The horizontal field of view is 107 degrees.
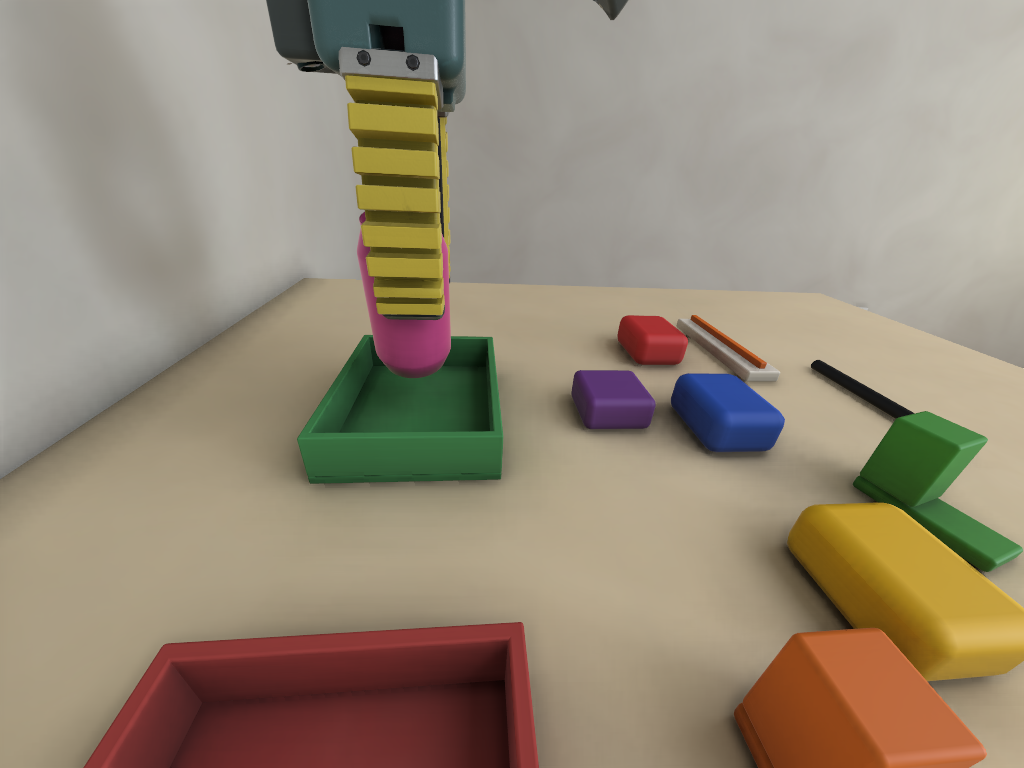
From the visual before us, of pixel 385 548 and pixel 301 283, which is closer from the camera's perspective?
pixel 385 548

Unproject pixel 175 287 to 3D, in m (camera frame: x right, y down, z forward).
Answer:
(-0.266, -0.076, 0.300)

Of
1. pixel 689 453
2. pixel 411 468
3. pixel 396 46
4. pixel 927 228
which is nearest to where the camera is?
pixel 396 46

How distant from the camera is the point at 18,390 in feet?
0.65

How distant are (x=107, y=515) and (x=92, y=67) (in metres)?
0.27

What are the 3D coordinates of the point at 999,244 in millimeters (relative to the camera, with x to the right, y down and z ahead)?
(2289, -655, 1782)

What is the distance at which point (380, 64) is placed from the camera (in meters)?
0.13

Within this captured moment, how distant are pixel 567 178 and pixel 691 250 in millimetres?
640

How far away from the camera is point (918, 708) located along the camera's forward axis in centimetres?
8.5

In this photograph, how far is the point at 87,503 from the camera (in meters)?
0.18

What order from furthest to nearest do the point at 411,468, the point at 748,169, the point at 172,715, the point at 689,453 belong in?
1. the point at 748,169
2. the point at 689,453
3. the point at 411,468
4. the point at 172,715

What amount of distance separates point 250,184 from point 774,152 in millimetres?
1860

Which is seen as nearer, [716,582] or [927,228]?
[716,582]

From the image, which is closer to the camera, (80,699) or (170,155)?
(80,699)

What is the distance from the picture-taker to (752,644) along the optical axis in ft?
0.46

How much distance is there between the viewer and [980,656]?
4.72 inches

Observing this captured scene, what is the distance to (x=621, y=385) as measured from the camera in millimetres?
257

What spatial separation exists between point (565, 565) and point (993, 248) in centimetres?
286.5

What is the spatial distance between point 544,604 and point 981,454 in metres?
0.32

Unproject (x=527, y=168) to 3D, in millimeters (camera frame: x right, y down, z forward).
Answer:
(60, -829, 1460)

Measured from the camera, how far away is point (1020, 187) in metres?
1.66

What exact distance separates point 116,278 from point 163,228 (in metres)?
0.06

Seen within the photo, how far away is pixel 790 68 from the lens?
54.09 inches
